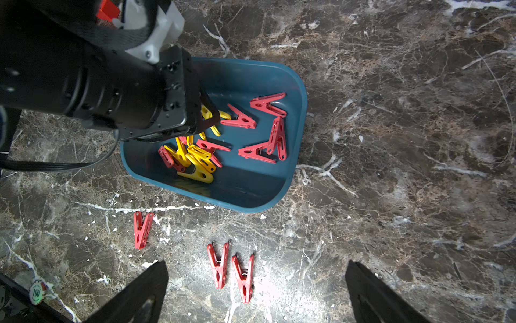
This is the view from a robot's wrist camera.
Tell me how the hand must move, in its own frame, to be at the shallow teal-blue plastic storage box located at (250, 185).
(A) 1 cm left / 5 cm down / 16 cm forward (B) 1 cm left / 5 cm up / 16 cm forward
(A)
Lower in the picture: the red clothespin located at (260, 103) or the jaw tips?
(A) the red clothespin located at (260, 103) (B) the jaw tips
(B)
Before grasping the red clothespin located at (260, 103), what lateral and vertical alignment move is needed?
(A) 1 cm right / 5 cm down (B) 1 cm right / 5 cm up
(B)
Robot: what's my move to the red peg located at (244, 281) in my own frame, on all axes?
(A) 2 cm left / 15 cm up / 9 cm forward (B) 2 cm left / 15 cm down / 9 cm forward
(B)
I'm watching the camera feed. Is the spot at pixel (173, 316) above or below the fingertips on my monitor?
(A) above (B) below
(B)
